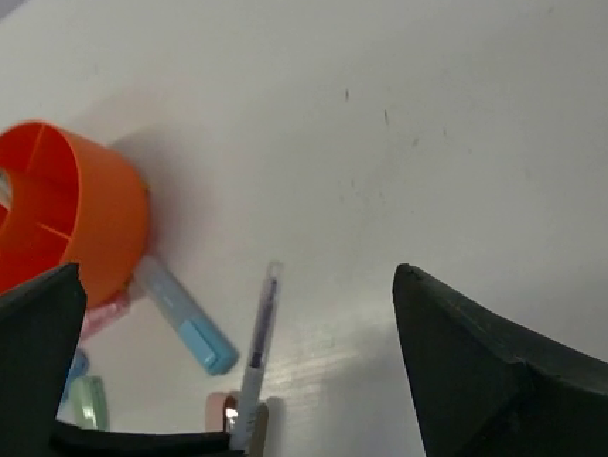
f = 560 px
Input: Quick one: depth of the spot at pixel [383, 60], in cm? A rough figure will do.
Output: 40
Input: The spot at pixel [221, 255] closer than 80 centimetres to the lens? Answer yes or no.
Output: yes
Input: Now find how far the spot at pixel [443, 292] is from the spot at pixel [342, 12]. (in cm) A rough figure will do.
Output: 35
Input: If I'm looking through this camera, how far away is the spot at pixel [242, 234], in cm? A rough figure will do.
Output: 43
